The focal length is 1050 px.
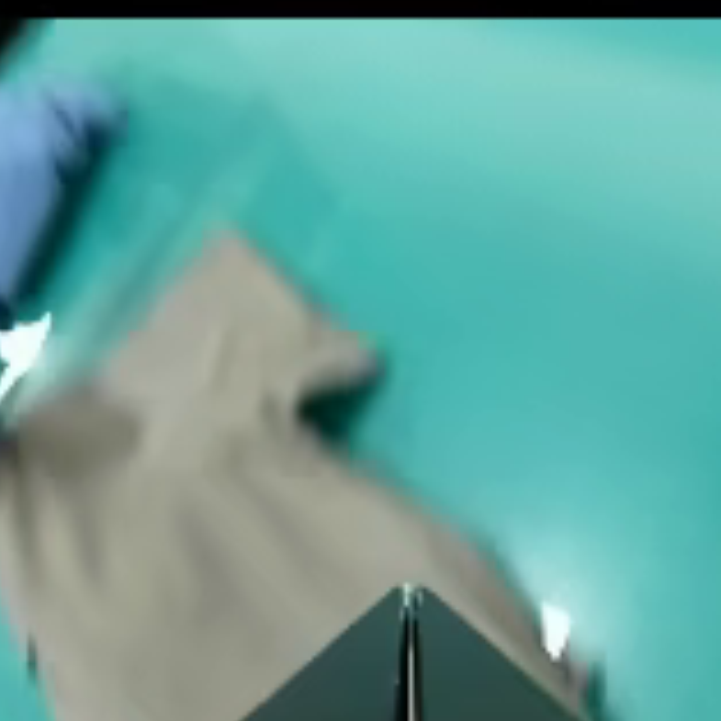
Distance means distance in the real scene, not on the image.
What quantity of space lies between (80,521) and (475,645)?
0.57m

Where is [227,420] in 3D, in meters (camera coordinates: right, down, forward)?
(-0.081, 0.036, 0.638)

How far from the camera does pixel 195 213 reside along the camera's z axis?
2.478 feet

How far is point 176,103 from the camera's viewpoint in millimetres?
808

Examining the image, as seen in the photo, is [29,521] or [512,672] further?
[29,521]

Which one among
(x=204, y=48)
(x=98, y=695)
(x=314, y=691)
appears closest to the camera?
(x=314, y=691)

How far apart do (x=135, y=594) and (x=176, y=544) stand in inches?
1.54

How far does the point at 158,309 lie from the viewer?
0.71 meters

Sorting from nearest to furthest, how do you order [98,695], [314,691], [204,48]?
[314,691]
[98,695]
[204,48]

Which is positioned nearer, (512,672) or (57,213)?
(512,672)

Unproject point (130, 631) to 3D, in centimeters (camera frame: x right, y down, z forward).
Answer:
(-13.5, 15.9, 60.7)

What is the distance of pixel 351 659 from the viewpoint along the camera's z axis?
134 mm

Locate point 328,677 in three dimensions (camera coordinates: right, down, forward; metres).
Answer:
(-0.004, 0.040, 0.128)

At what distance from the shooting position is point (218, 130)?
78.0cm

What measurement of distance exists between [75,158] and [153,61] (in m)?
0.10

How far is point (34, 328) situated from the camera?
2.527 feet

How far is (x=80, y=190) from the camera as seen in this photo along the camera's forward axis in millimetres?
810

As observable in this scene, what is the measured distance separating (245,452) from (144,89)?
34.3cm

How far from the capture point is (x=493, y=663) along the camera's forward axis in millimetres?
131

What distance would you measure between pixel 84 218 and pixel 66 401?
6.28 inches

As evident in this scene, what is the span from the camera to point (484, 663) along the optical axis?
131 millimetres

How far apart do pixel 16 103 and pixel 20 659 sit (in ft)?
1.29
